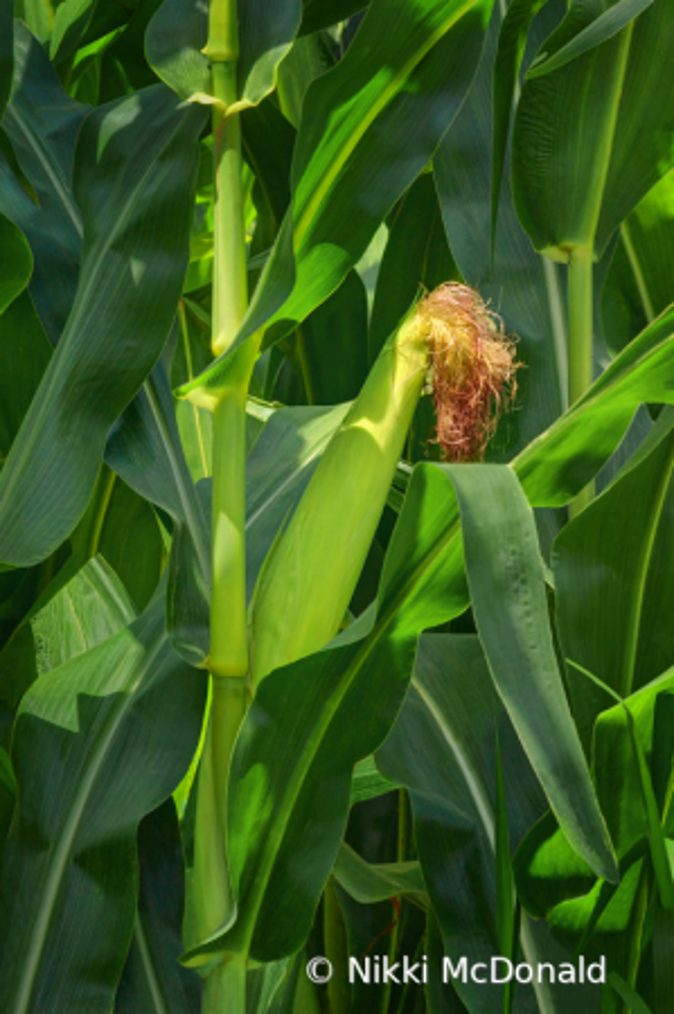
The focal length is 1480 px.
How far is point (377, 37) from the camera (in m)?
0.849
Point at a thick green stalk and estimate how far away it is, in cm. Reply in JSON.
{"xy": [228, 539], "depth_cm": 85.9}
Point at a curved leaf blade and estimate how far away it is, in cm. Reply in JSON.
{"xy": [526, 650], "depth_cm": 70.8}
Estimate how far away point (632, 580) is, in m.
0.932
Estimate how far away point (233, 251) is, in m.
0.876
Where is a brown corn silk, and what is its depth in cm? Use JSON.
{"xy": [465, 368], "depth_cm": 86.8}
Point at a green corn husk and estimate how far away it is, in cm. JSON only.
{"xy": [339, 512], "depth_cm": 85.0}
